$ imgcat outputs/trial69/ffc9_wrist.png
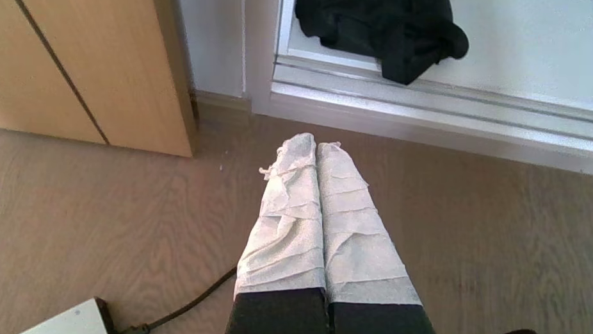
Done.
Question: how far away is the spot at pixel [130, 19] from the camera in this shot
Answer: Maybe 0.451 metres.

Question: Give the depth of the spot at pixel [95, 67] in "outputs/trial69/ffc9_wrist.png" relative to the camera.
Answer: 0.536 metres from the camera.

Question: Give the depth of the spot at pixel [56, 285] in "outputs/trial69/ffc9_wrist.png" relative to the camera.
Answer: I'd say 0.657 metres.

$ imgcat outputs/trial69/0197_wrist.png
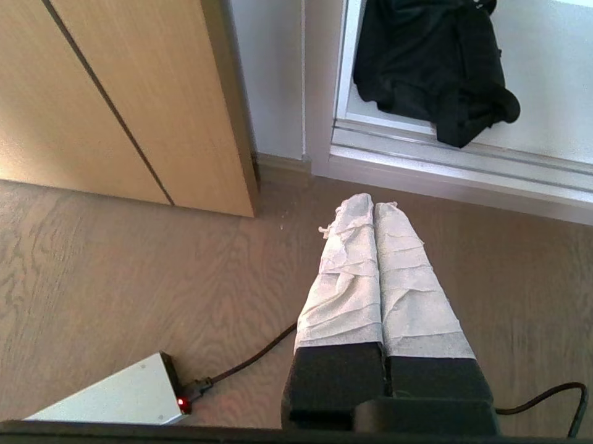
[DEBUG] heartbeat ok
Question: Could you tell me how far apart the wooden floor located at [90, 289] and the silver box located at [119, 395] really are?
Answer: It comes to 0.218 metres.

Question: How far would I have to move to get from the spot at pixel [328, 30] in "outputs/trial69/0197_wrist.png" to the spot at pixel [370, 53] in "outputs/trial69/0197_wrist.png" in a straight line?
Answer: 0.261 metres

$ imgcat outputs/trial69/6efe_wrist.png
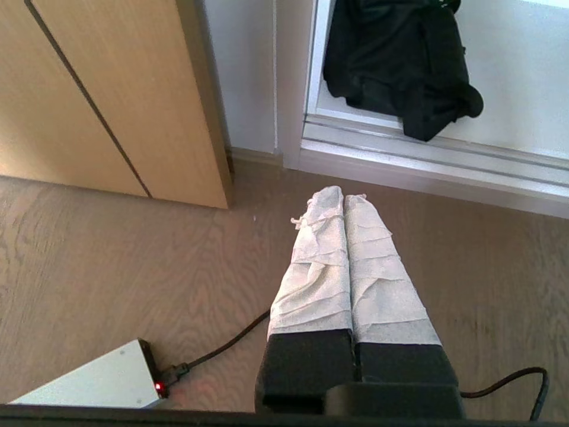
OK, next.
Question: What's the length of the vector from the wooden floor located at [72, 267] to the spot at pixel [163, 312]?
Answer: Somewhere around 0.201 metres.

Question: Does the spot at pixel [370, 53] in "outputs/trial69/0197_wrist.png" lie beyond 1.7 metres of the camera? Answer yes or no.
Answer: no

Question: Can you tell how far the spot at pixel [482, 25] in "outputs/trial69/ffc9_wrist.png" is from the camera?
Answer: Approximately 0.894 metres.

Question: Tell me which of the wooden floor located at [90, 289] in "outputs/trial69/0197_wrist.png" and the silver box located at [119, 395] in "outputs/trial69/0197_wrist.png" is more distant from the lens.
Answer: the wooden floor

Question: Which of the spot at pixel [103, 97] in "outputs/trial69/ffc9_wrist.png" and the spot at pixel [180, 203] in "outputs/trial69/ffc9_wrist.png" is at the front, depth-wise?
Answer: The spot at pixel [103, 97] in "outputs/trial69/ffc9_wrist.png" is closest.

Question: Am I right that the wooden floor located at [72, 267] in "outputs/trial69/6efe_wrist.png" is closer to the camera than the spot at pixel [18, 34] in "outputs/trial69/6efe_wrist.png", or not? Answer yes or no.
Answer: no

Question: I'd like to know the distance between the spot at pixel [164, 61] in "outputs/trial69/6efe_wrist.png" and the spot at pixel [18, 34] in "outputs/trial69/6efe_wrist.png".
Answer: That's roughly 0.164 metres.

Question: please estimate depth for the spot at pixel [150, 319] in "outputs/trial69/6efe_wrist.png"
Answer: 0.701 metres or so.

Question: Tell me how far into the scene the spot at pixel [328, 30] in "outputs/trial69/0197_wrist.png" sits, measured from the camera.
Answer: I'd say 0.516 metres.

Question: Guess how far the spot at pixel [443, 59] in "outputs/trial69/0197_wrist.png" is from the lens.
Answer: The depth is 0.751 metres.

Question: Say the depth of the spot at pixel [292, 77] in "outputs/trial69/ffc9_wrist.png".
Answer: 0.796 metres, roughly.

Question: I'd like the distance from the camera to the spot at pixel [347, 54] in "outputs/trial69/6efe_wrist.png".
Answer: Roughly 0.744 metres from the viewpoint.

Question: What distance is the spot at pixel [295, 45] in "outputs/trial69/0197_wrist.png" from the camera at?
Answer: 0.543 metres from the camera.

